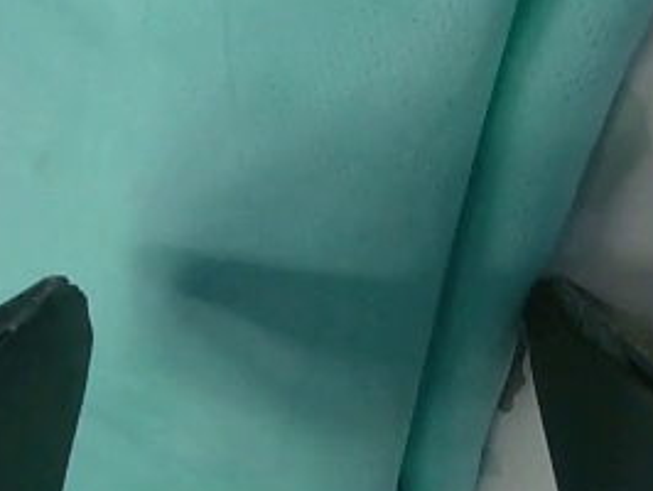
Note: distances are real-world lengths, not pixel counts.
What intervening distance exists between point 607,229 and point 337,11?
0.167ft

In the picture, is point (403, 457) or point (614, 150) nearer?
point (614, 150)

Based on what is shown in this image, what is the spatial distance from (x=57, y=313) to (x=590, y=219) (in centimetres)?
7.8

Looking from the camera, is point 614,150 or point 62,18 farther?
point 62,18

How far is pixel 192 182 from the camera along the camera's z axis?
0.525ft

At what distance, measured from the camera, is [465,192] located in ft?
0.451

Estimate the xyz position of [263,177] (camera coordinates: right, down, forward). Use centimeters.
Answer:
(-1.0, -1.1, 15.2)

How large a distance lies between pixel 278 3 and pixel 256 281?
0.045m

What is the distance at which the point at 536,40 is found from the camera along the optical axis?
125 mm

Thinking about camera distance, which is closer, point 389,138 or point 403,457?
point 389,138

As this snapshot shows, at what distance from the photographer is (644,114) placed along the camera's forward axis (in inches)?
5.24

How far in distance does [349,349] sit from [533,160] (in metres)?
0.043

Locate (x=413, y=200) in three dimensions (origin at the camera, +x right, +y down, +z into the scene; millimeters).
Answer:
(12, -7, 139)

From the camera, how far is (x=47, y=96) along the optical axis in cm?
18.1

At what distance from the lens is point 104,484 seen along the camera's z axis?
0.204 metres

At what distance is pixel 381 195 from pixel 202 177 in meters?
0.034

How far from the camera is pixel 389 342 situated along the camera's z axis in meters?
0.151

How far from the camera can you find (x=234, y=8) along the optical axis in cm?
14.7

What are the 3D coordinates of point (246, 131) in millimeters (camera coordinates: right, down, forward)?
(-13, -18, 151)

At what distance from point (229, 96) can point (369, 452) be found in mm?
62

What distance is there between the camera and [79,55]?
17.4 cm
